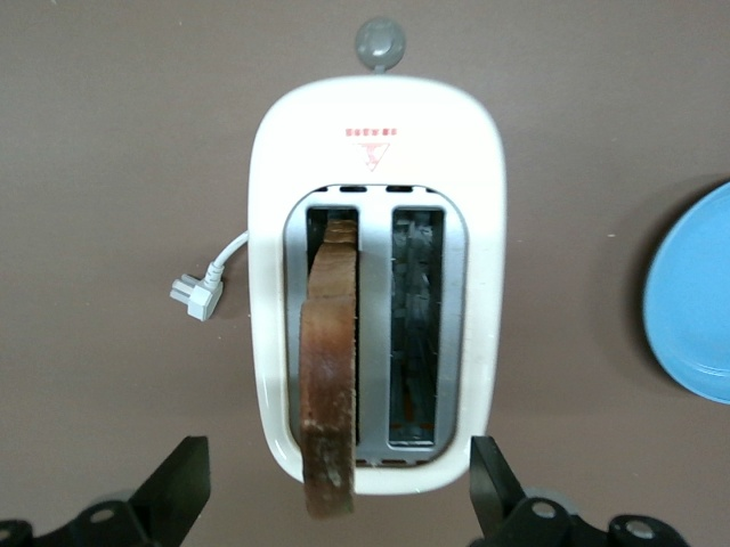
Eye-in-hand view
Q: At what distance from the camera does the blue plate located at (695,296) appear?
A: 37.1 cm
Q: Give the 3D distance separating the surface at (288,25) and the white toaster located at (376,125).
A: 20.2 cm
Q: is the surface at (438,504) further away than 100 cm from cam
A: no
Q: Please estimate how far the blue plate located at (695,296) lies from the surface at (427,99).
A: 31.8 cm
